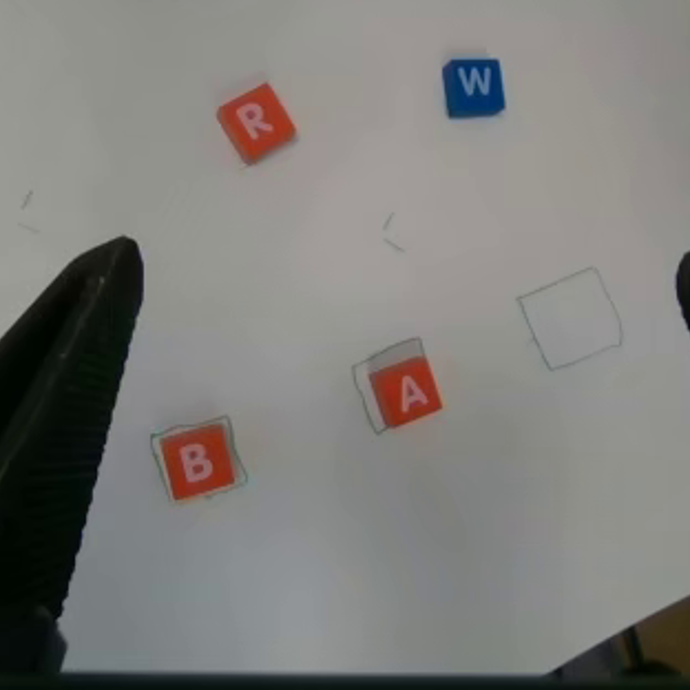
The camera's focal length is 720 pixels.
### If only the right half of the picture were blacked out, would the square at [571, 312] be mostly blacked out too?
yes

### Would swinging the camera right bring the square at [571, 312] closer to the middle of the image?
yes

